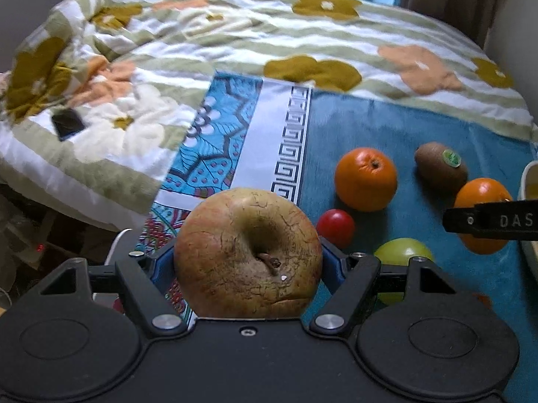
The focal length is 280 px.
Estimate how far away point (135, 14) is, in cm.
89.9
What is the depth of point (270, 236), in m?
0.11
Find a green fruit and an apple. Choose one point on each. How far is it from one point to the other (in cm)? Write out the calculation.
Green fruit: at (403, 252), depth ≈ 16.6 cm
Apple: at (247, 252), depth ≈ 10.3 cm
Offset in the image plane ≈ 11.0 cm
Depth offset = 16.6 - 10.3 = 6.3 cm
Total distance = √(offset in the image plane² + depth offset²) = √(11.0² + 6.3²) = 12.7 cm
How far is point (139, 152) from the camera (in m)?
0.54
